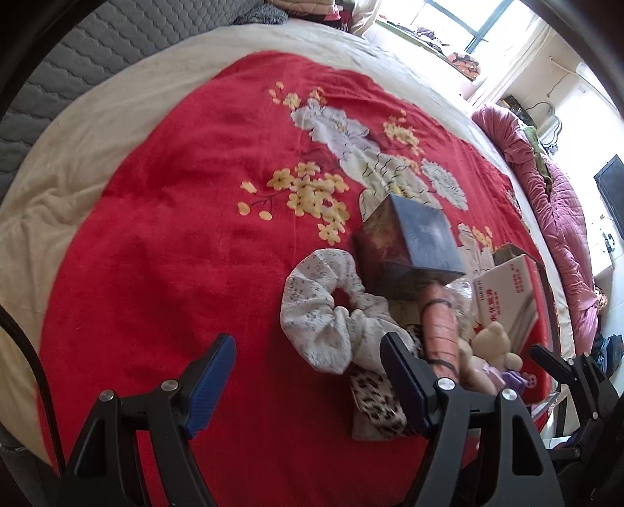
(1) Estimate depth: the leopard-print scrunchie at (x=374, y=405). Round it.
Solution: That's 13 centimetres.
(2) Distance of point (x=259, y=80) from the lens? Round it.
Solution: Somewhere near 29 centimetres.
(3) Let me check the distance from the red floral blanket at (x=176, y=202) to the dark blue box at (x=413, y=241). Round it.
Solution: About 20 centimetres, straight-line.
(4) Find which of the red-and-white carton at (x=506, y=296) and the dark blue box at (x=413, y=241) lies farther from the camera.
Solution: The red-and-white carton is further away.
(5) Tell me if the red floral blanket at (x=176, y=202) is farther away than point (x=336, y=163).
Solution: no
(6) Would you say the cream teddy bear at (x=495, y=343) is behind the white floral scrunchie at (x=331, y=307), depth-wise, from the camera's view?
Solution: yes
